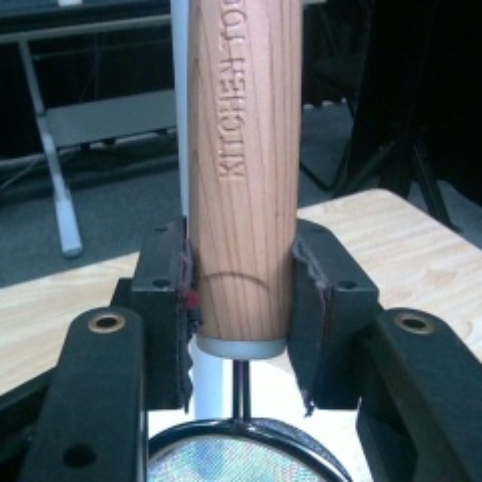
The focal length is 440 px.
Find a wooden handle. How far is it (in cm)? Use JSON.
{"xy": [244, 31], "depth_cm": 8.7}
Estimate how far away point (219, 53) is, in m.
0.089
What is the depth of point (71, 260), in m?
1.468
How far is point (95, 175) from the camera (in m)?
1.937
